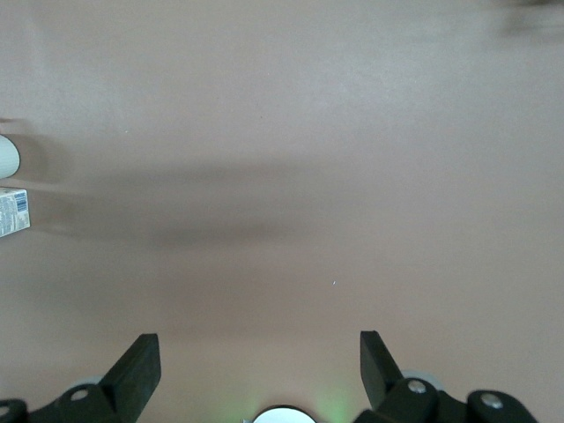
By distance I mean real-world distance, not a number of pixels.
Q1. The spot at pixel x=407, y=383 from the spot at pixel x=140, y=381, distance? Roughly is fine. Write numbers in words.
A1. Four inches.

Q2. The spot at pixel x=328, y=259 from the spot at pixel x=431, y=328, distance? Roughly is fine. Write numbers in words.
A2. Nine inches.

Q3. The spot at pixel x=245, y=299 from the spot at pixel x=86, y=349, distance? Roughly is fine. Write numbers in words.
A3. Fourteen inches.

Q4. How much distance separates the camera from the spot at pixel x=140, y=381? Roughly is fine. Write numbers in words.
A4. Five inches.

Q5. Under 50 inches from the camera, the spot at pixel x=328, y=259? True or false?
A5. True.

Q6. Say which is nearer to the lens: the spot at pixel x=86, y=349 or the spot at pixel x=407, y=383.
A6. The spot at pixel x=407, y=383.

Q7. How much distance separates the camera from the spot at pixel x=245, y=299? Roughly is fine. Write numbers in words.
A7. Twenty-five inches.

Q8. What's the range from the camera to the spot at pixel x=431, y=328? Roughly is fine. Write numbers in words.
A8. Twenty-four inches.

